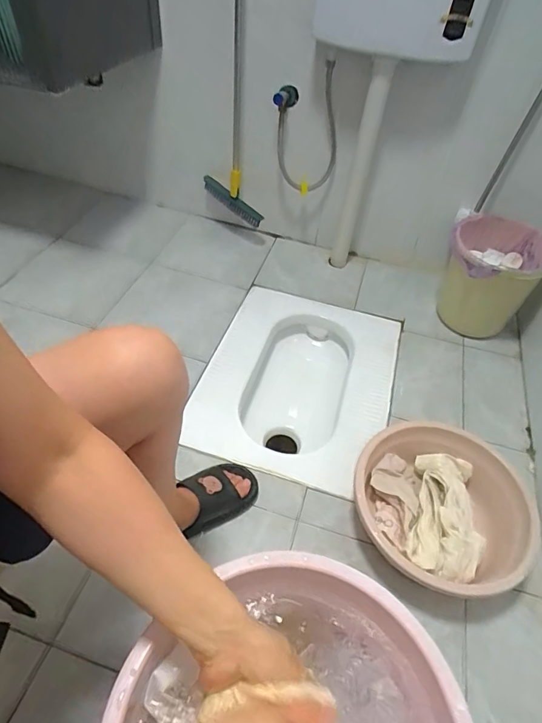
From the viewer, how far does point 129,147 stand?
1408mm

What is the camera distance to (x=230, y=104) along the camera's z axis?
3.735ft

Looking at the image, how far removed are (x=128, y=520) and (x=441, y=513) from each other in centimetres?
60.8

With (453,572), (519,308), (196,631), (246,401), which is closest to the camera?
(196,631)

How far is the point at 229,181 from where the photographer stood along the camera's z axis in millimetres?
1318

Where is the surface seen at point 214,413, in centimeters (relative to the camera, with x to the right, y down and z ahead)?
(-12.2, 11.2, 94.8)

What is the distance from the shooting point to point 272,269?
1.324m

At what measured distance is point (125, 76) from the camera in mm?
1252

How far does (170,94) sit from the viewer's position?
4.025 feet

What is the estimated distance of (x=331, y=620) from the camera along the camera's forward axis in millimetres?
483

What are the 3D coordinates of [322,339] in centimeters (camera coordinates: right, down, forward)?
(14.6, -6.1, 125.5)

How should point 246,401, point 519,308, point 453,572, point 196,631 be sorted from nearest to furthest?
point 196,631, point 453,572, point 519,308, point 246,401

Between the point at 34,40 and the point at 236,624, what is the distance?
100.9 cm

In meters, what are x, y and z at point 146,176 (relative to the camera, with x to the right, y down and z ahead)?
(-0.411, -0.609, 1.449)

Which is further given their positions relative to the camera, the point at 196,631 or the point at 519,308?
the point at 519,308

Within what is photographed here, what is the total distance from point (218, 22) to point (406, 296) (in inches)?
33.20

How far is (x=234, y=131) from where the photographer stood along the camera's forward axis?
1.193 meters

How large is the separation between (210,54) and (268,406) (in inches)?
36.22

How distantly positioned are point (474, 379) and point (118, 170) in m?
1.272

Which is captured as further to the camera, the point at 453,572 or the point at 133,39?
the point at 133,39

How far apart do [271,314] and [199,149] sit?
52.9 cm

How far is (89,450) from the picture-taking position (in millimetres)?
356
